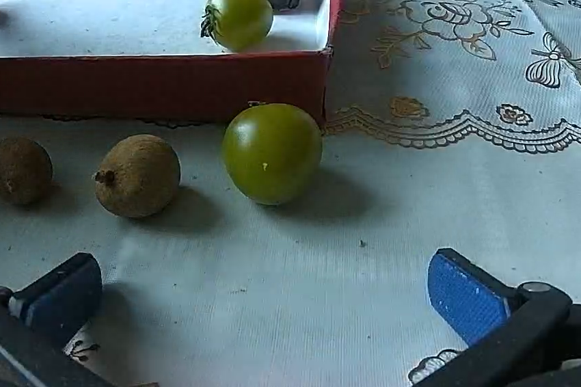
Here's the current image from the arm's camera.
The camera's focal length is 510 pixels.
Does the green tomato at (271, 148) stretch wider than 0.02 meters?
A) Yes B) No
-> A
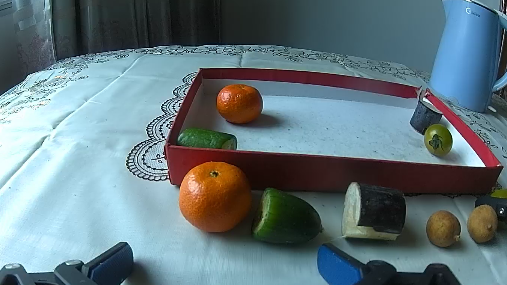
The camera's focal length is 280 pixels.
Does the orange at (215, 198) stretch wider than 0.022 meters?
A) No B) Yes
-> B
